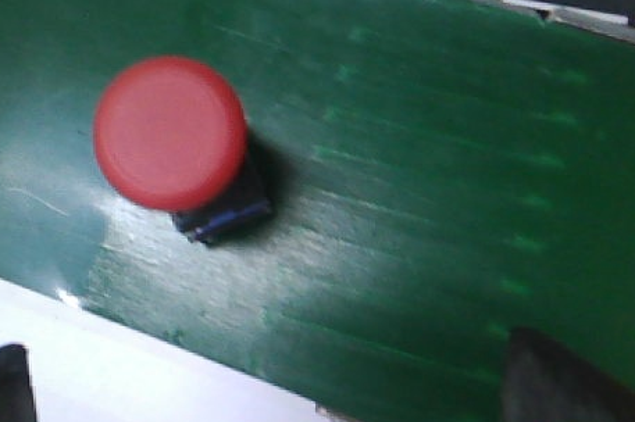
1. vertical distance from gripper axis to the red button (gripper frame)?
3.3 centimeters up
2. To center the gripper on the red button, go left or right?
left
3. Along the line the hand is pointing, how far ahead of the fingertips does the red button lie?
5.6 centimeters
